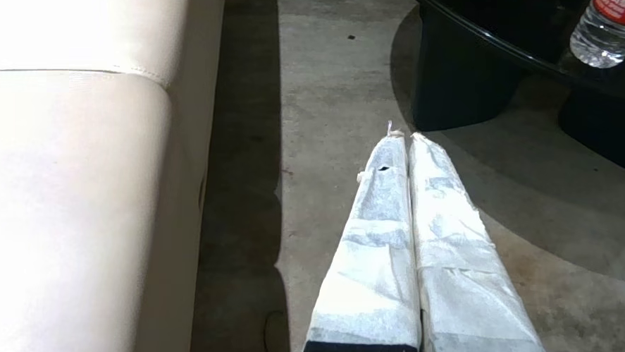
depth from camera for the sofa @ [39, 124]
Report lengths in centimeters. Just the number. 41.3
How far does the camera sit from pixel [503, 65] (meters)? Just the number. 0.852
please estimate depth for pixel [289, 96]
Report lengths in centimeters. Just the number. 104.6
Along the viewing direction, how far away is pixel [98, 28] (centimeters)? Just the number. 49.4
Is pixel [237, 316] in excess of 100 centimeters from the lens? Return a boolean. False
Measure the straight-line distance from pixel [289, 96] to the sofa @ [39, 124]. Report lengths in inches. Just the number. 26.5
